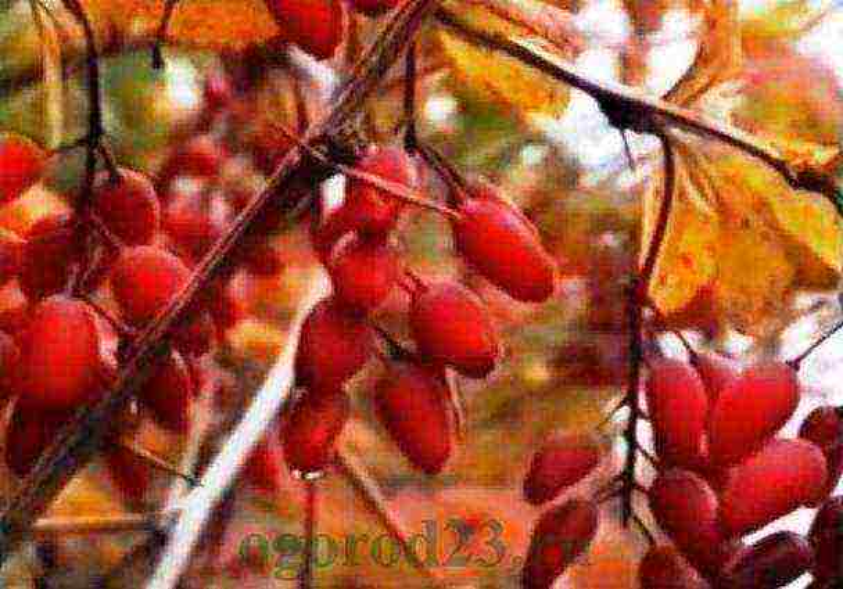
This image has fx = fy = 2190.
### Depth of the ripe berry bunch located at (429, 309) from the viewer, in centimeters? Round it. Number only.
17

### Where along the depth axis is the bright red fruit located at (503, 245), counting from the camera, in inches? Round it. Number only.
7

